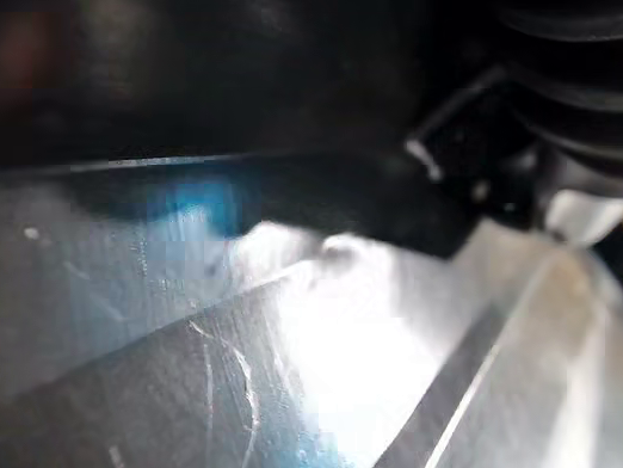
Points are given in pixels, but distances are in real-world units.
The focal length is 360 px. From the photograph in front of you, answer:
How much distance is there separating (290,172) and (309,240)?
13 millimetres

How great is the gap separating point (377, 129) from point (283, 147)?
21mm

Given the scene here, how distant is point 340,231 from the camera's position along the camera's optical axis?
2.84 inches

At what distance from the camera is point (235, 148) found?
0.063 meters

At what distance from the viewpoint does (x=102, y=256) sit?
0.166ft

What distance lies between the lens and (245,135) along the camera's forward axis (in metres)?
0.063

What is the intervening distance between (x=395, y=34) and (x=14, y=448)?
7.8cm

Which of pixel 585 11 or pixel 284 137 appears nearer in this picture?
pixel 585 11

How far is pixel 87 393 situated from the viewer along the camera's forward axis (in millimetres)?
44

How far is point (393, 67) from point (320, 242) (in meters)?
0.036

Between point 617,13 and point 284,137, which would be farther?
point 284,137

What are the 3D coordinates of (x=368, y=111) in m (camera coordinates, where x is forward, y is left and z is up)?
(0.072, -0.011, 0.025)

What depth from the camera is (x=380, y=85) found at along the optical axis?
70 mm

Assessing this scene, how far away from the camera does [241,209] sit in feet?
0.205

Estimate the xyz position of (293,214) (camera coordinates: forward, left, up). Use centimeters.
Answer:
(6.7, 0.3, 0.4)

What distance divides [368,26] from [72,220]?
0.055 meters

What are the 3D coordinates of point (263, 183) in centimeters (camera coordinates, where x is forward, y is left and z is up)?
(6.6, 0.8, 0.9)

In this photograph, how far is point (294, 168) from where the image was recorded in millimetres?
70

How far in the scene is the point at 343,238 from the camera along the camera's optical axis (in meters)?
0.072

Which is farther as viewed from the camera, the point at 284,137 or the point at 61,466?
the point at 284,137
